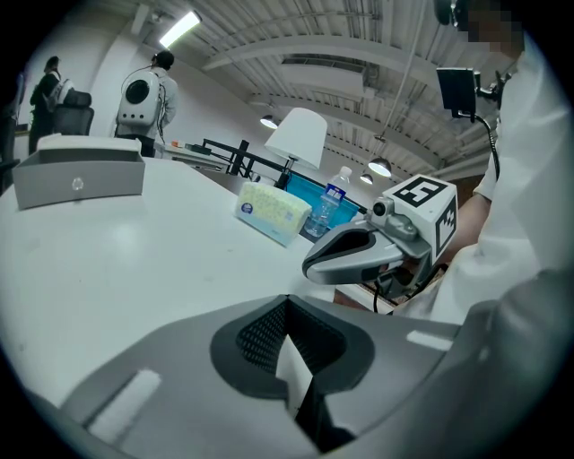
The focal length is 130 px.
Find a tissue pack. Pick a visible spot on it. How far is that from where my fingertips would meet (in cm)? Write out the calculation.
Where the fingertips would meet: pixel (296, 291), depth: about 11.0 cm
Tissue pack: pixel (267, 208), depth: about 25.2 cm
Ahead = object depth - fingertip depth = 25.2 - 11.0 = 14.2 cm
Right of the fingertips: about -4.5 cm
Down from the fingertips: about -9.2 cm
Total distance = sqrt(ahead^2 + right^2 + down^2) = sqrt(14.2^2 + (-4.5)^2 + (-9.2)^2) = 17.5 cm
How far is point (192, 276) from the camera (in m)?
0.12
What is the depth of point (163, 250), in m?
0.12
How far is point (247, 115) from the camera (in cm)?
352.1
